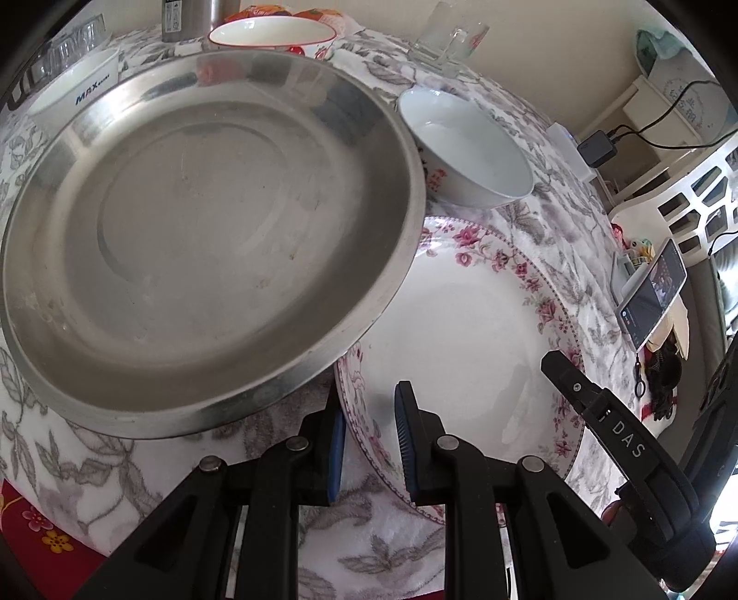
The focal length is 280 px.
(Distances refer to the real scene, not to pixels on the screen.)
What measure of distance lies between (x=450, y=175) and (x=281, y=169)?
96 millimetres

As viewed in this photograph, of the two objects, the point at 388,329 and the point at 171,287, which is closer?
the point at 171,287

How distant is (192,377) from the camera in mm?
88

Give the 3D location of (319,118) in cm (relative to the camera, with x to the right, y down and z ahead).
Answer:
(-3.1, -12.6, 14.5)

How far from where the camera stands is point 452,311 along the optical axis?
167 millimetres

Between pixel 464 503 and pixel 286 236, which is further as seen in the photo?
pixel 286 236

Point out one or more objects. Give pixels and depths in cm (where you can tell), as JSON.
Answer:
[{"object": "white floral plate", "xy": [461, 333], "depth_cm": 16.5}, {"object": "red-rimmed bowl", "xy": [272, 34]}, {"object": "white bowl marked MAX", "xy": [74, 83]}, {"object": "large steel plate", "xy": [207, 240], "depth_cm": 11.4}, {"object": "red emblem", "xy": [436, 180], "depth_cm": 15.5}, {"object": "glass mug", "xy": [447, 41]}]

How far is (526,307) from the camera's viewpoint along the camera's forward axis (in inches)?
7.23

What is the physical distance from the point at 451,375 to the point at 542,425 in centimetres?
8.3

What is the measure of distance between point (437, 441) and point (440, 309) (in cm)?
9.8

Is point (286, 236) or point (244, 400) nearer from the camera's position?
point (244, 400)

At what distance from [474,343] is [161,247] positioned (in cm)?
18.2

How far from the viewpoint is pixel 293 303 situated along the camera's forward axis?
120 millimetres

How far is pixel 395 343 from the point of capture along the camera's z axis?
0.149 m

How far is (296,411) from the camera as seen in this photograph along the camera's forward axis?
131 mm

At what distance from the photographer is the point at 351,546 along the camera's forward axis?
117 mm

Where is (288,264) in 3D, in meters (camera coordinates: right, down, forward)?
(-0.036, -0.024, 0.124)

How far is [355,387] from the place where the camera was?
0.129 metres
